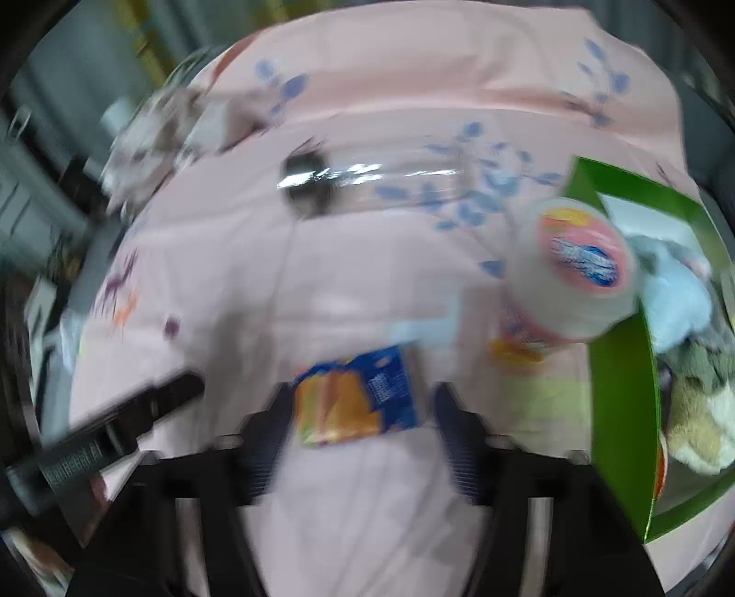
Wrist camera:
Between the pink yoghurt cup at 579,266 and the pink bedsheet at 367,285, the one that comes first in depth is the pink yoghurt cup.
Of the spot at pixel 366,287 and the spot at pixel 232,470, the camera is closer to the spot at pixel 232,470.
The spot at pixel 400,140 lies at roughly 31.2 centimetres from the camera.
From the viewpoint of this photo, the spot at pixel 428,482 is 15.3 centimetres away.
Measured in 3D, the distance from the pink yoghurt cup at 579,266 to the pink bedsheet at 367,285 is 16.2 centimetres.
The depth of the spot at pixel 378,417 is 15.4 centimetres.
The spot at pixel 285,397 sits 10.1 centimetres from the camera.
